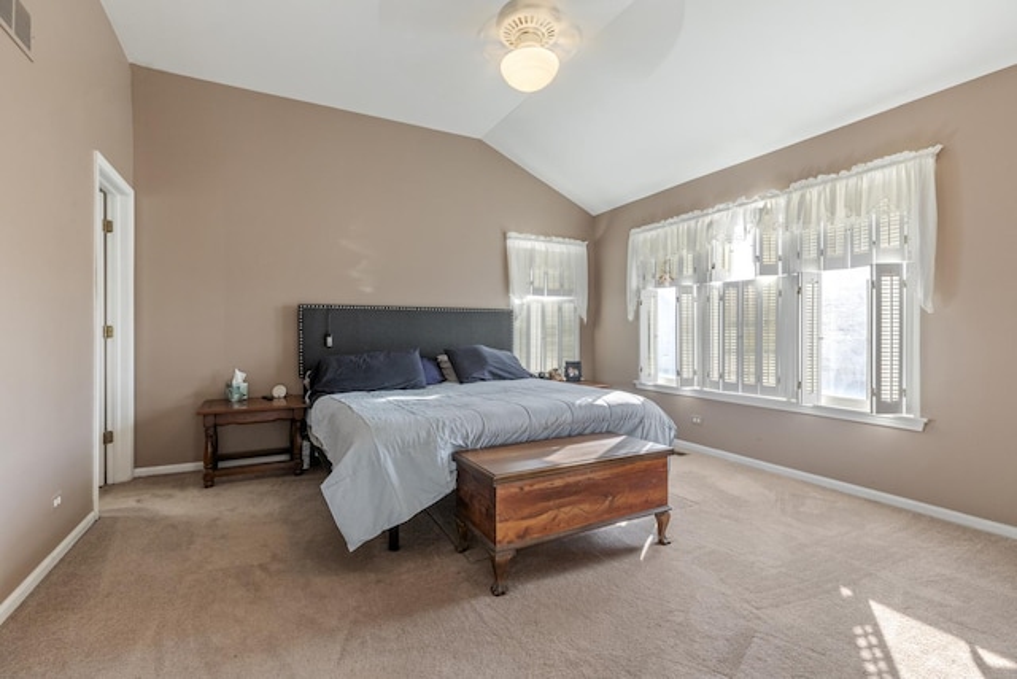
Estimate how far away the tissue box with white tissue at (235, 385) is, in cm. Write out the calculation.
Edge pixels: (236, 368), (236, 402)
Actual size ≈ 27.8 cm
Size in the image = 402 - 368 = 34 px
Focal length ≈ 490 px
Depth = focal length · actual size / size in the image = 490 · 27.8 / 34 = 400.6 cm
